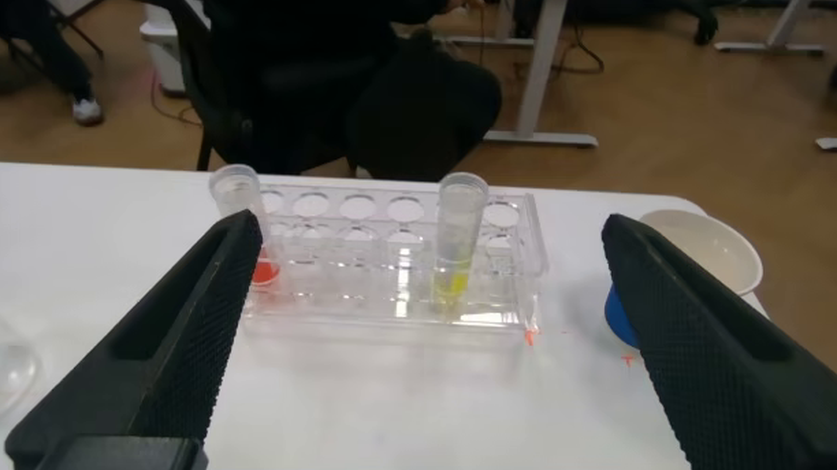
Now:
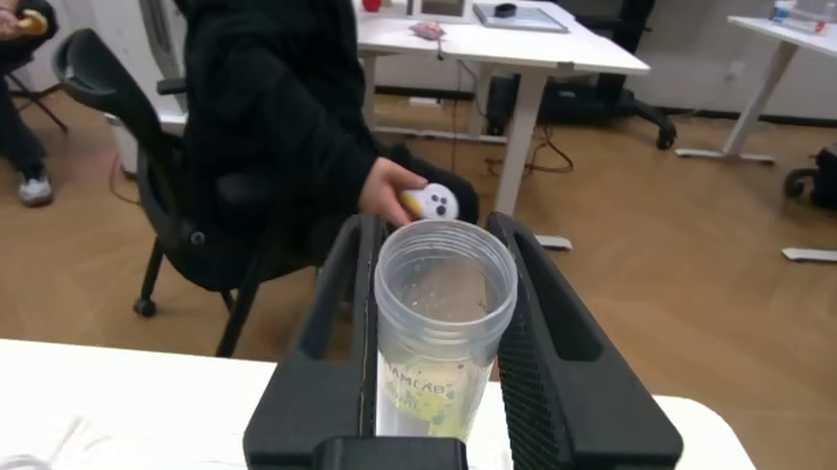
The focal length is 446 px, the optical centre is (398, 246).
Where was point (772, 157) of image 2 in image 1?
[821, 47]
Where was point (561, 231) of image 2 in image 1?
[586, 129]
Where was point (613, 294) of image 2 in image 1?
[636, 187]
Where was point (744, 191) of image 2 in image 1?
[785, 85]
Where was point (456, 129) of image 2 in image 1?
[483, 33]
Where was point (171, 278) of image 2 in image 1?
hidden
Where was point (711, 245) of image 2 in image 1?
[741, 139]
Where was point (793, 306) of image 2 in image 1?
[818, 194]
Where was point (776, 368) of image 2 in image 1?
[789, 249]
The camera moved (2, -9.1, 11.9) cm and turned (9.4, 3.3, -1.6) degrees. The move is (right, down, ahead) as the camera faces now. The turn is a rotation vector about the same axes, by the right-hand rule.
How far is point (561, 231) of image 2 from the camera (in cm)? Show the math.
Same point in image 1: (586, 129)
Lens distortion: small
Without the rotation = (586, 129) rotated by (-9.4, -3.3, 1.6) degrees = (554, 211)
Parallax in y = 211 − 231 = -20 px
Pixels from centre = 211 − 246 = -35 px
Depth = (focal length × move down − pixels from centre × move ahead) / parallax = (446 × (-9.1) − (-35) × 11.9) / (-20) = (-4058.6 − (-416.5)) / (-20) = -3642.1 / (-20) = 182.1 cm
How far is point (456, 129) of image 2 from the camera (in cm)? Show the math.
Same point in image 1: (483, 33)
Lens distortion: small
Without the rotation = (483, 33) rotated by (-9.4, -3.3, 1.6) degrees = (457, 120)
Parallax in y = 120 − 129 = -9 px, too small to triangulate
Estimated depth ≈ 262.8 cm
